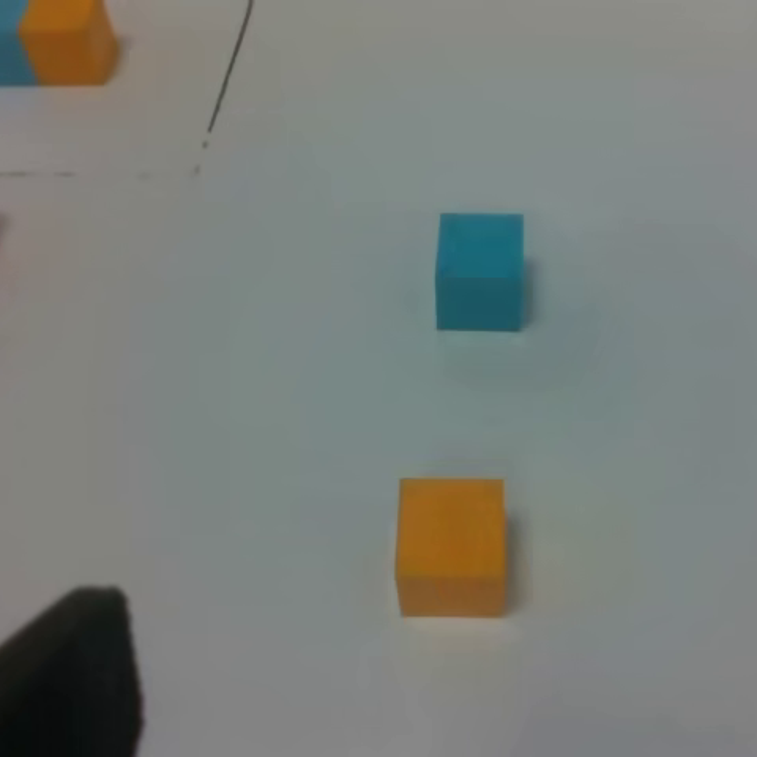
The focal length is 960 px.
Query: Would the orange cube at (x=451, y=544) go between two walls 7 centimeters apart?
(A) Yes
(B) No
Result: (A)
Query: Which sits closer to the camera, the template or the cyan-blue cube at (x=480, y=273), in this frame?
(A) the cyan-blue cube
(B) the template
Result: (A)
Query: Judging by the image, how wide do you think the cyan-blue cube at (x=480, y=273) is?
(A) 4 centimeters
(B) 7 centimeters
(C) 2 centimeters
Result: (A)
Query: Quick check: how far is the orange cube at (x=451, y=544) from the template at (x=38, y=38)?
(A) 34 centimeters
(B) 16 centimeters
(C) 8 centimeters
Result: (A)
